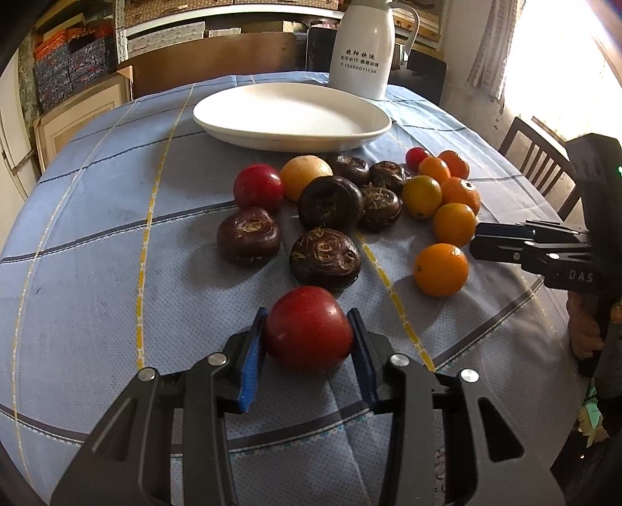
**Question:** Is the spot at (x=367, y=255) at a shallower depth than the spot at (x=290, y=379)?
A: Yes
B: No
**Answer:** B

**Question:** Is the spot at (x=205, y=298) at a shallower depth than the spot at (x=432, y=213)?
A: Yes
B: No
**Answer:** A

**Question:** Is the spot at (x=334, y=73) at a shallower depth than the spot at (x=253, y=142)?
A: No
B: Yes
**Answer:** A

